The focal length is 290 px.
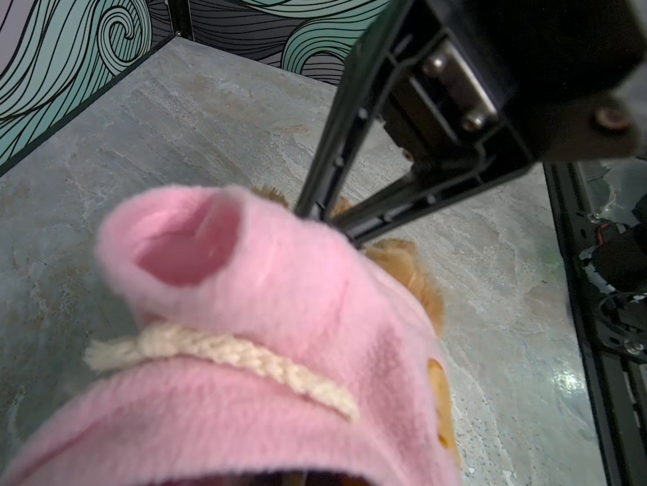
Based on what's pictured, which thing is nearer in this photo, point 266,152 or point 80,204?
point 80,204

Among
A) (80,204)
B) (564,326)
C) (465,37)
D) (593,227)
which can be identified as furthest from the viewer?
(593,227)

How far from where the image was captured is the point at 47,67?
380 mm

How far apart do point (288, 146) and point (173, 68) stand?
0.893 feet

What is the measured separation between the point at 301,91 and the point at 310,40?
0.430 feet

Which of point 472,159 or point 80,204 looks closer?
point 472,159

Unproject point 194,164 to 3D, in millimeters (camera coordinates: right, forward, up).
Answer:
(-183, 392, 103)

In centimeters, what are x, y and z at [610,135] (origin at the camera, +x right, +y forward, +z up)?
(7.1, 8.3, 2.5)

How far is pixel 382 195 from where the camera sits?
0.119m

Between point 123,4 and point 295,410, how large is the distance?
68.4 cm

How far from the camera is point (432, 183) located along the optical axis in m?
0.108

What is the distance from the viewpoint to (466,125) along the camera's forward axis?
0.099 metres

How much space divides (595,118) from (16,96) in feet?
1.890

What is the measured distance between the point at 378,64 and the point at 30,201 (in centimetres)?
43.0

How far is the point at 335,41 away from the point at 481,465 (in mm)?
639

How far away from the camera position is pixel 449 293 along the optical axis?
36.1 cm

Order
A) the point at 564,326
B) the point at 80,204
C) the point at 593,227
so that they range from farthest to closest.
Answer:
the point at 593,227, the point at 564,326, the point at 80,204

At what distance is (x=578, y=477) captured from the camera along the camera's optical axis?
284mm

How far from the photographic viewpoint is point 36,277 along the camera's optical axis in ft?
0.881

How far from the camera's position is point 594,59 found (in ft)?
0.261

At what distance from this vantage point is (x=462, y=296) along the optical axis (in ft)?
1.187

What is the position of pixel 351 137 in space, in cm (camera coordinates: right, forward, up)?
(0.8, 9.7, 3.2)

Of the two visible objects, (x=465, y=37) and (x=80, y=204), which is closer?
(x=465, y=37)
